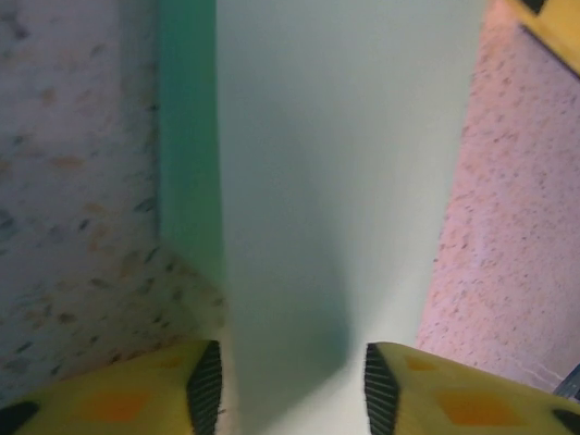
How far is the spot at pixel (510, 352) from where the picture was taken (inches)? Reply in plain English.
The distance between the lens and the spot at pixel (510, 352) is 11.0 in.
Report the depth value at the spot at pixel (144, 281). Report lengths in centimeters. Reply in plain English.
Looking through the camera, the spot at pixel (144, 281) is about 7.9 cm away.
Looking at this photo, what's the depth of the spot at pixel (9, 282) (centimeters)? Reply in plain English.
The camera sees the spot at pixel (9, 282) at a depth of 6.4 cm.
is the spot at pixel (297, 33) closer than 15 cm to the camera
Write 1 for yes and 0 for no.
1
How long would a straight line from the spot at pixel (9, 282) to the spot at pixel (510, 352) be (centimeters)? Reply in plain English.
The real-world distance between the spot at pixel (9, 282) and the spot at pixel (510, 352) is approximately 29.7 cm.
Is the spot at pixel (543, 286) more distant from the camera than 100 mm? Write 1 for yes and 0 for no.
1
